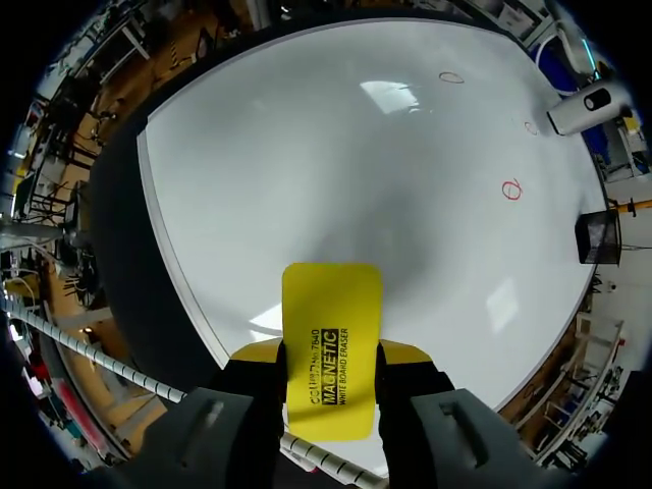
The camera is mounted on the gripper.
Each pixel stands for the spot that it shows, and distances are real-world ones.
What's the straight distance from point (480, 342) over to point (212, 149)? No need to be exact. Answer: around 33 cm
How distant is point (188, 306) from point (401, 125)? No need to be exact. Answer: around 26 cm
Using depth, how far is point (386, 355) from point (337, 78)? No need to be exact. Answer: around 24 cm
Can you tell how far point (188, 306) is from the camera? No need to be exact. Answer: around 16 cm
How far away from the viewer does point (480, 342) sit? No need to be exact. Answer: around 17 cm
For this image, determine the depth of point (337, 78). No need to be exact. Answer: around 17 cm
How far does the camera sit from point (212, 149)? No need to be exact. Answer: around 17 cm
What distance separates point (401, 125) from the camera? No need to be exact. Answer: around 17 cm
